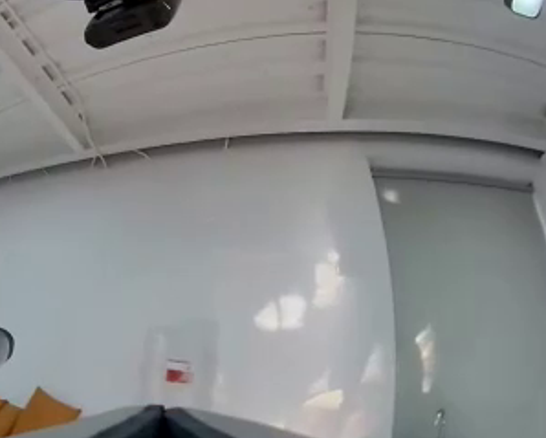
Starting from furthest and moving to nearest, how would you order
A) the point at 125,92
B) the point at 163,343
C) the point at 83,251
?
the point at 125,92 > the point at 83,251 > the point at 163,343

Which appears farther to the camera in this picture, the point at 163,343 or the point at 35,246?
the point at 35,246

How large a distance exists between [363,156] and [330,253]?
2.764 feet

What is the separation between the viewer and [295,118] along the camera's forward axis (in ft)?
6.944

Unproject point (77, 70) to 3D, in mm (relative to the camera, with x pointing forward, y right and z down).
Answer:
(1615, -1299, -1186)

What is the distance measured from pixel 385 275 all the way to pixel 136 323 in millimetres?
1544

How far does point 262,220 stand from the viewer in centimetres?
186.6

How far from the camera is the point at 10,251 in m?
1.677

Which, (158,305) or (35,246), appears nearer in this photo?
(158,305)

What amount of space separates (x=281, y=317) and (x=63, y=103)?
2288 mm

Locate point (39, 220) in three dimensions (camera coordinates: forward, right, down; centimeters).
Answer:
(185.0, -201.0, -7.0)

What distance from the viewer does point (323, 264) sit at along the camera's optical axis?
1.726 meters

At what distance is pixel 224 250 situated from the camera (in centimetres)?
174.6

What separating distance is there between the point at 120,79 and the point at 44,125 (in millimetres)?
911

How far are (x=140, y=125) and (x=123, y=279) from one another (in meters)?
1.333

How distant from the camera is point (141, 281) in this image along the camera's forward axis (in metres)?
1.607

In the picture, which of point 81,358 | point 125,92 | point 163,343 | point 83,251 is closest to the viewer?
point 163,343

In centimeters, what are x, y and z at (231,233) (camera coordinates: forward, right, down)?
(181.3, -26.1, 9.2)

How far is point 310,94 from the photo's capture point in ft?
6.956

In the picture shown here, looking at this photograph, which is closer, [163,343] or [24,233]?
[163,343]

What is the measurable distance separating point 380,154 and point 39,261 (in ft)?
9.251

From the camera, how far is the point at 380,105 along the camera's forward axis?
2.152 m

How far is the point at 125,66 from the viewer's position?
66.93 inches
